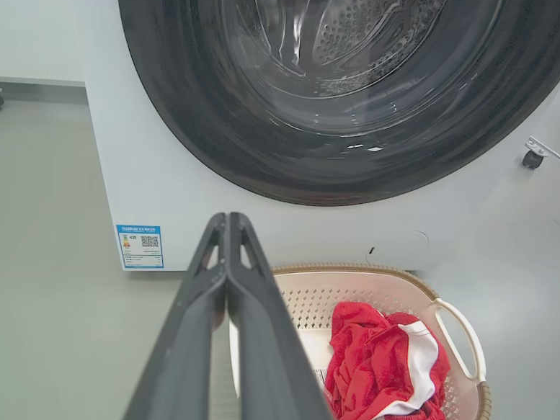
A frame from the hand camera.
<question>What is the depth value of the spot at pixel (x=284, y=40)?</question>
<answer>38.7 centimeters</answer>
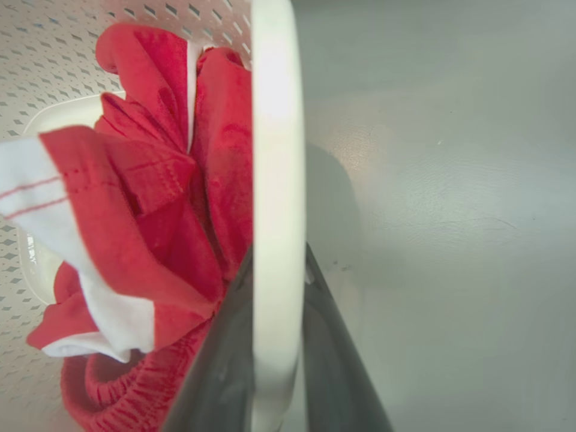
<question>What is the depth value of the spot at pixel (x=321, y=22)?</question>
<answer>17.6 centimeters</answer>
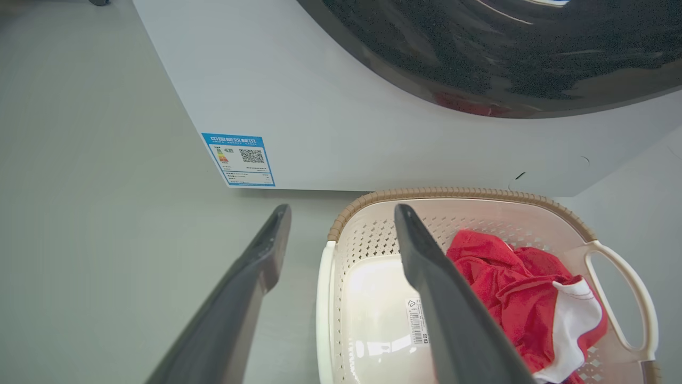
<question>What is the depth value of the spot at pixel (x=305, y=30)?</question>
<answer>19.3 centimeters</answer>
